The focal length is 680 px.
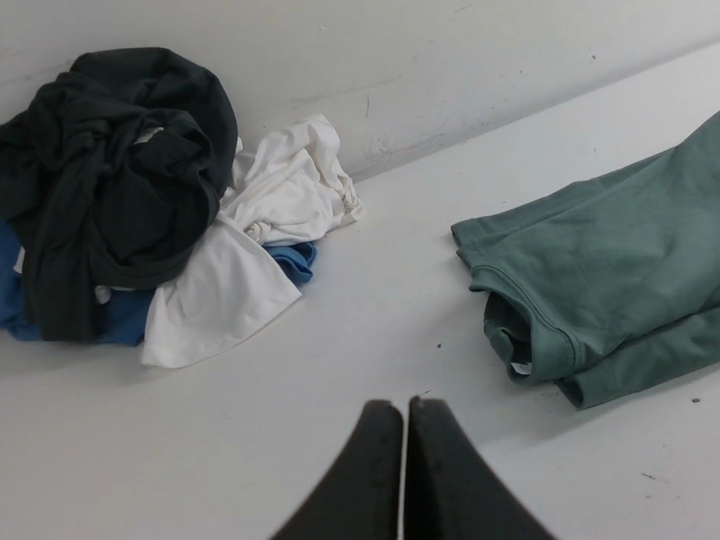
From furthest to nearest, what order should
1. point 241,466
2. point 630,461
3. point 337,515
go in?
1. point 241,466
2. point 630,461
3. point 337,515

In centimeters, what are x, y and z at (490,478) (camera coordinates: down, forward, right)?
(2.7, 8.7, 1.7)

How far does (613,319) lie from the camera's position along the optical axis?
41.5 centimetres

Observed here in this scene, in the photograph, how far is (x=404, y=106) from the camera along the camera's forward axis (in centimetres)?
75.3

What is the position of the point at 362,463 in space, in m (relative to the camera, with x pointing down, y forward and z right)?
(0.026, 0.090, 0.000)

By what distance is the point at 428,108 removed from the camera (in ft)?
2.498

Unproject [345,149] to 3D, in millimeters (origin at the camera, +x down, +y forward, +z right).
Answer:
(-135, 764, -16)

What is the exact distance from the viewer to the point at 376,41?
70.8 centimetres

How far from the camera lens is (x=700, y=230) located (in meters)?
0.469

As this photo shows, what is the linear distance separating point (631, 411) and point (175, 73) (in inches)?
19.95

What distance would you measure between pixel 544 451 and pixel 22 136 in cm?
54.9

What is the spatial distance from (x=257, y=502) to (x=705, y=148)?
1.449 feet

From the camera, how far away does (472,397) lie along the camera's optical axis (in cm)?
44.8

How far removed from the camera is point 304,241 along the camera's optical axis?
65.4 centimetres

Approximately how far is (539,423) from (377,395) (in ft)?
0.384

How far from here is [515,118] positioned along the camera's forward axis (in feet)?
2.600

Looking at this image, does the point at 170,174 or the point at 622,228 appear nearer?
the point at 622,228

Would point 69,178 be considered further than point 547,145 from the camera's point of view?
No

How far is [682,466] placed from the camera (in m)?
0.361

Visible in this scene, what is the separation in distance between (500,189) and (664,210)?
7.21 inches

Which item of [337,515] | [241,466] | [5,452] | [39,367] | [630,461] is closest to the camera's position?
[337,515]

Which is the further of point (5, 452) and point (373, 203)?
point (373, 203)

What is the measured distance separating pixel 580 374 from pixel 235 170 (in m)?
0.384
